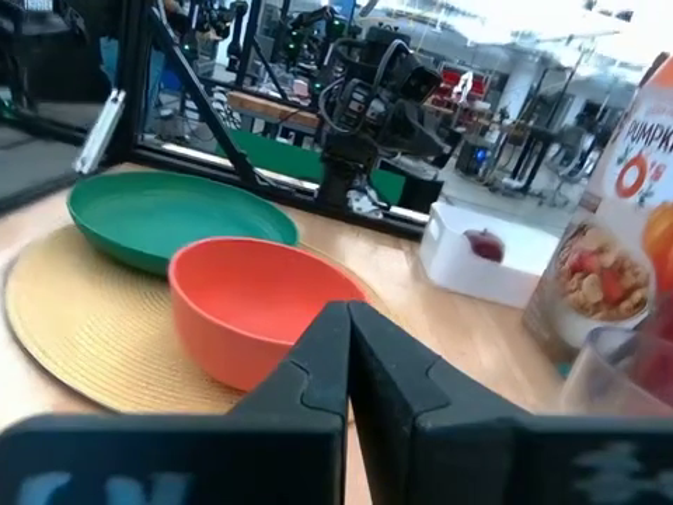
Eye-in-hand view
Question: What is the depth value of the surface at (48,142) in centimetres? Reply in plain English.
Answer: The camera is separated from the surface at (48,142) by 69 cm.

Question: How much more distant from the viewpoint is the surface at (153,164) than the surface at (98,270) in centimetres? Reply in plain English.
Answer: Taking the surface at (98,270) as the reference, the surface at (153,164) is farther away by 33 cm.

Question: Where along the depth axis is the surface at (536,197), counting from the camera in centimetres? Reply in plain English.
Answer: From where the picture was taken, the surface at (536,197) is about 480 cm away.

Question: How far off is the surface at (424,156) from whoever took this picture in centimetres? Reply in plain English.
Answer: The camera depth at the surface at (424,156) is 56 cm.

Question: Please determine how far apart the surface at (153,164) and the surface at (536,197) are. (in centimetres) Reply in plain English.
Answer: Measured point to point, the surface at (153,164) and the surface at (536,197) are 471 cm apart.

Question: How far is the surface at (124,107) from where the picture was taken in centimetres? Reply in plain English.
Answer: Relative to the camera, the surface at (124,107) sits at a depth of 69 cm.

